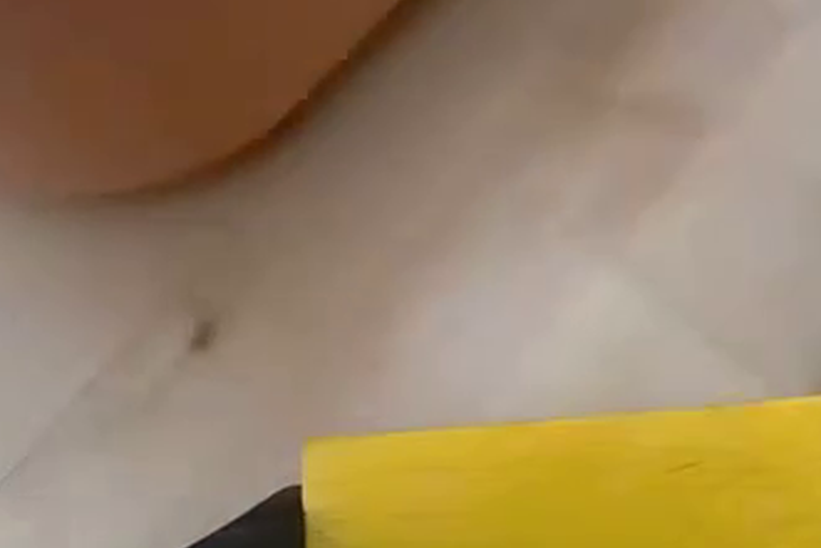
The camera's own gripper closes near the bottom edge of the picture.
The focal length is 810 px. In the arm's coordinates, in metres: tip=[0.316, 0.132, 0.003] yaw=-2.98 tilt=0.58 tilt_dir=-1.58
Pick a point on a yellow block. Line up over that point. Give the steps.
Yellow block: at (611, 517)
Spot straight below the gripper: (586, 534)
Error right in the image ~ -0.001 m
Error up in the image ~ 0.001 m
Image right, in the arm's axes = (cos(yaw), sin(yaw)) = (cos(-2.98), sin(-2.98)) = (-0.987, -0.161)
Image up, in the arm's axes = (-sin(yaw), cos(yaw)) = (0.161, -0.987)
Move = error right * image right + error up * image up = -0.001 * (-0.987, -0.161) + 0.001 * (0.161, -0.987) = (0.001, -0.001) m
Goal = tip + move = (0.316, 0.132) + (0.001, -0.001) = (0.317, 0.131) m
Distance to move = sqrt(0.001**2 + (-0.001)**2) = 0.001 m
Lined up before moving (within 0.02 m)? 0.001 < 0.02, so yes
